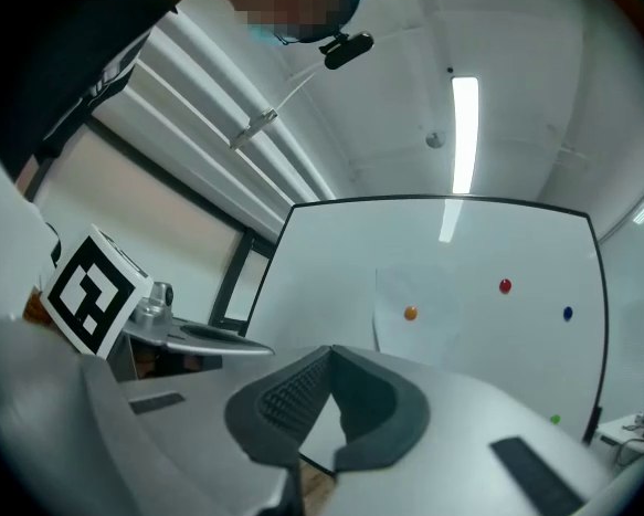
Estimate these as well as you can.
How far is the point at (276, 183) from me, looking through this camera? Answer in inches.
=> 38.1 inches
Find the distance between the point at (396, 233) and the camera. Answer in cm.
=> 47.2 centimeters
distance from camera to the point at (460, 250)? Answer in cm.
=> 35.5 centimeters
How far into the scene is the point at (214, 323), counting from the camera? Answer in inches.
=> 49.2 inches
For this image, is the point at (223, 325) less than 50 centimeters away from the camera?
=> no
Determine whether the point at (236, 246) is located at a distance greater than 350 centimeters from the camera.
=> no
